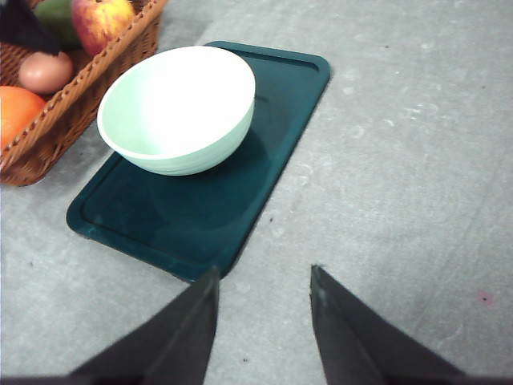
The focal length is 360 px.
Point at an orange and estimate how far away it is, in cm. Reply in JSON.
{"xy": [20, 104], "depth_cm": 32.7}
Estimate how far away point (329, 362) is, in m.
0.099
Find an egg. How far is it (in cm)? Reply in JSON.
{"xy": [43, 74], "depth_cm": 39.0}
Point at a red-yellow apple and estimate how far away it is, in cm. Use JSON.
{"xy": [100, 20], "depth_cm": 37.0}
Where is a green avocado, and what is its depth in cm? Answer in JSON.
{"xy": [58, 24], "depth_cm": 41.6}
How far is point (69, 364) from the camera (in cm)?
25.4
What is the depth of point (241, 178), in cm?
31.8
